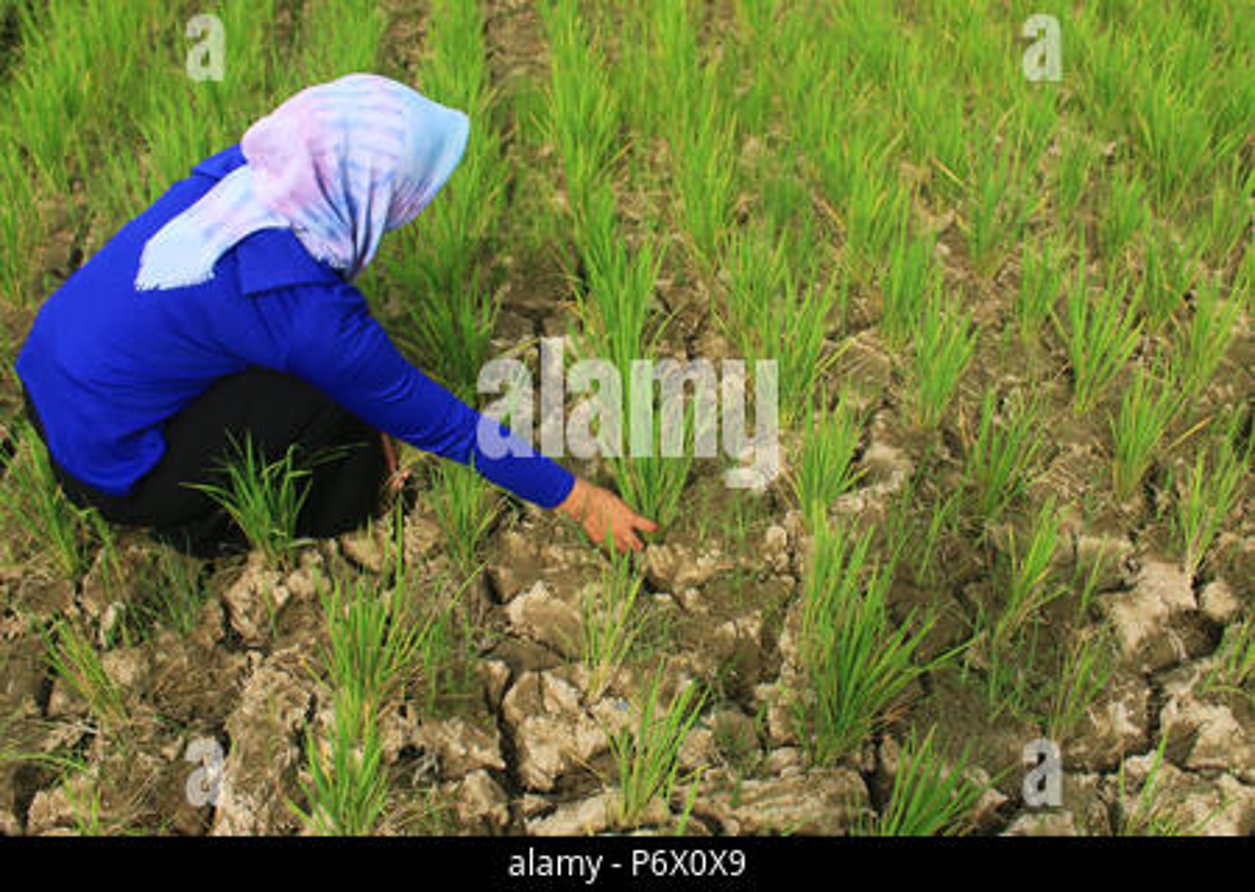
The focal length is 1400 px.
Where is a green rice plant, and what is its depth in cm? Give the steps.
Pixel: (852, 648)
Endpoints: (849, 751), (852, 536)
Span in pixels = sqrt((852 - 849)^2 + (751 - 536)^2) = 215 px
Physical span: about 33.5 cm
Distance from the camera = focal length * physical span / span in pixels = 1400 * 33.5 / 215 = 218.1 cm
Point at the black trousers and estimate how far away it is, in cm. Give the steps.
Pixel: (224, 441)
Endpoints: (62, 489), (380, 444)
Span in pixels = sqrt((380 - 62)^2 + (489 - 444)^2) = 321 px
Physical span: about 52.8 cm
Distance from the camera = focal length * physical span / span in pixels = 1400 * 52.8 / 321 = 230.3 cm
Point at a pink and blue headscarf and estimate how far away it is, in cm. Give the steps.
Pixel: (319, 179)
Endpoints: (140, 266), (461, 112)
Span in pixels = sqrt((461 - 140)^2 + (266 - 112)^2) = 356 px
Physical span: about 52.5 cm
Distance from the camera = focal length * physical span / span in pixels = 1400 * 52.5 / 356 = 206.5 cm
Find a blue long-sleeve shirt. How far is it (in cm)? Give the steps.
Pixel: (230, 330)
Endpoints: (34, 324), (570, 475)
Span in pixels = sqrt((570 - 34)^2 + (475 - 324)^2) = 557 px
Physical span: about 84.9 cm
Distance from the camera = focal length * physical span / span in pixels = 1400 * 84.9 / 557 = 213.4 cm
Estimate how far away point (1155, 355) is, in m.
2.781
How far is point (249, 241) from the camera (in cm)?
207.3
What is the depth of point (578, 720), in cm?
225.9
